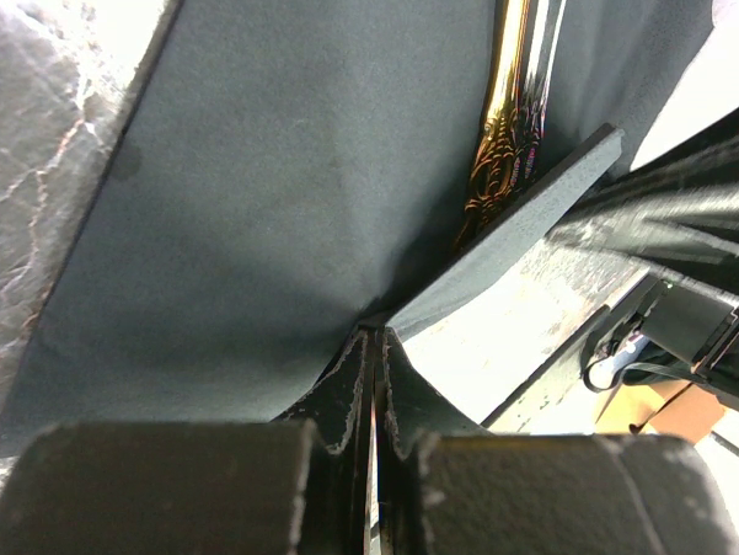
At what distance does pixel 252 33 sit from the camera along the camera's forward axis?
7.8 centimetres

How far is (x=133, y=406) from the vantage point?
0.105 m

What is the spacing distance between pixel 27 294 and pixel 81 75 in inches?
1.39

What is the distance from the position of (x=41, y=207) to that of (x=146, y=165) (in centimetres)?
1.6

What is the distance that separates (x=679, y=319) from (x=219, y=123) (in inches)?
17.57

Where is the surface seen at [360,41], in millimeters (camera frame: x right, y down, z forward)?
(-2, -45, 92)

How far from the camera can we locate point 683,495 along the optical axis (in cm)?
3.1

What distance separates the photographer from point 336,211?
0.367ft

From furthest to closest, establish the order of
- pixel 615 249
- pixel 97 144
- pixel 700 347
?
pixel 700 347 > pixel 615 249 > pixel 97 144

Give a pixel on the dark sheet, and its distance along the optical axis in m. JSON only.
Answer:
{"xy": [287, 165], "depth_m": 0.096}

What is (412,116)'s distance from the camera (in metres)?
0.111

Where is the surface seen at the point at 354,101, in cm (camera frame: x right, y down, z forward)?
(-0.3, -3.6, 9.8)

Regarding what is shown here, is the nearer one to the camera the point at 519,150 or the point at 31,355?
the point at 31,355

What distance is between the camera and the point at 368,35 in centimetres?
9.2

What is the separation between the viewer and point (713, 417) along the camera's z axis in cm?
66.6

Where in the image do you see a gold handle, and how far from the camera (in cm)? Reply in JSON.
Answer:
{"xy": [508, 128], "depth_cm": 13.5}

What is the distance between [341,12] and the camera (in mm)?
86

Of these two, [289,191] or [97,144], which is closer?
[97,144]
